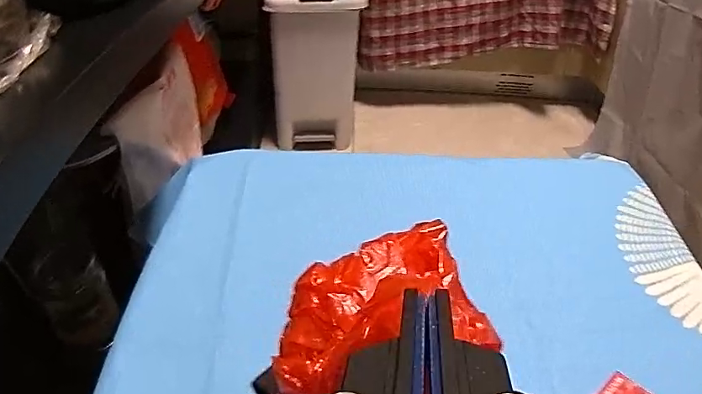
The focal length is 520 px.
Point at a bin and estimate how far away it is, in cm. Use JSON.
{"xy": [317, 7], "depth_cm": 88.5}
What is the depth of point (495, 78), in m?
1.359
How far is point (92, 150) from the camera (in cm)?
44.5
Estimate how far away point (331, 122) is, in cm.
108.4
